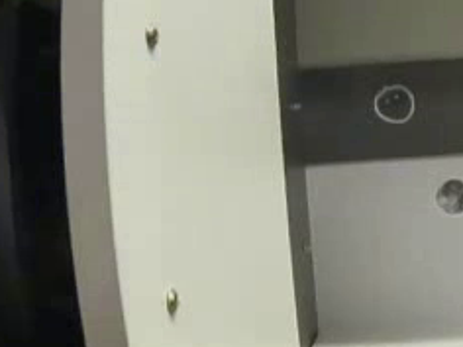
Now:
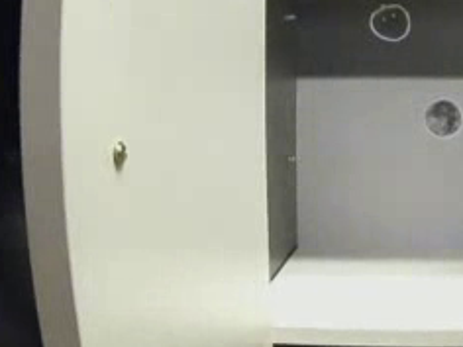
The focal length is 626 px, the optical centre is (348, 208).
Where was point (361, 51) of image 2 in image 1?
[368, 135]
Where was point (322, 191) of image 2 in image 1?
[340, 279]
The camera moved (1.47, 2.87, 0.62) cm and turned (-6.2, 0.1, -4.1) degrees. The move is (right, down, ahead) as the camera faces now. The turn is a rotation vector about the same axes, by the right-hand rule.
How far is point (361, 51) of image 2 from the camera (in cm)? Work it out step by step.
In image 1: (368, 135)
Lens distortion: too large to triangulate
Depth by eye ≈ 65.7 cm
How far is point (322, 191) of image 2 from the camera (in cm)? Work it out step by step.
In image 1: (340, 279)
Lens distortion: too large to triangulate
Depth by eye ≈ 68.1 cm
